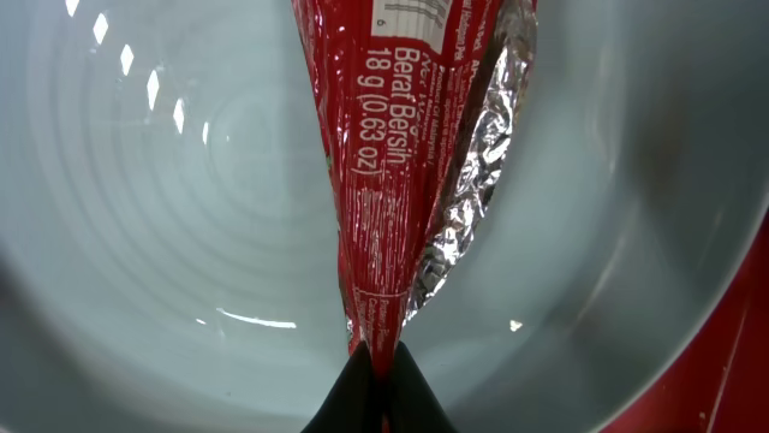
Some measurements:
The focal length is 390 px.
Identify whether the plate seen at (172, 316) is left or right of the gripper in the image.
left
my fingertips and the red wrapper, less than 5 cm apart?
no
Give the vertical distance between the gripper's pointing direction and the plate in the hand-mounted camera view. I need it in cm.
up 0.5 cm
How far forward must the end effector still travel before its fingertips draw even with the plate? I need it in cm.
0.9 cm
